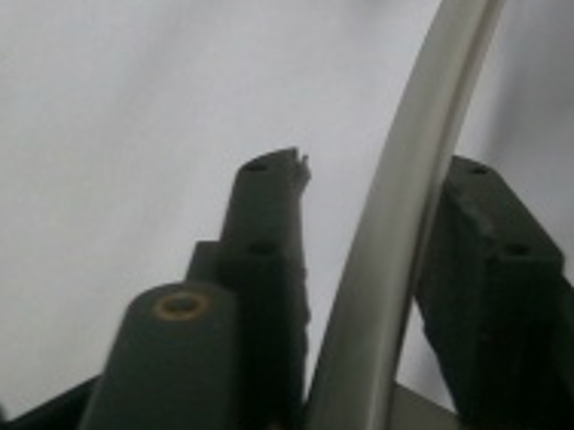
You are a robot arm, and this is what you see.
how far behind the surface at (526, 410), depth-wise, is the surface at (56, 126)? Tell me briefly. 0.132m, approximately.
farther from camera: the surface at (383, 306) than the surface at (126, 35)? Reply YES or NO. NO.
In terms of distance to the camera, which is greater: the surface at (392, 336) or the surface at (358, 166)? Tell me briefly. The surface at (358, 166).
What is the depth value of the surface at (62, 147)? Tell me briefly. Somewhere near 0.218m.
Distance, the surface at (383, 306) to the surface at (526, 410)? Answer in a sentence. My estimate is 0.024m.
